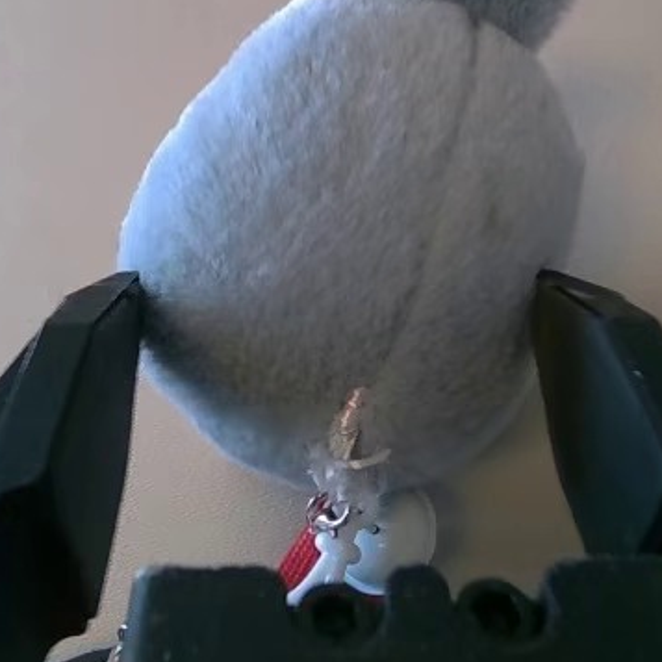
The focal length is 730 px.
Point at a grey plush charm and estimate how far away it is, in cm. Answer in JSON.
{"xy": [355, 238], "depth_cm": 10.8}
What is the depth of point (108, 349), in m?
0.099
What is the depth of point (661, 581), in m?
0.061
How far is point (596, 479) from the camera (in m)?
0.092
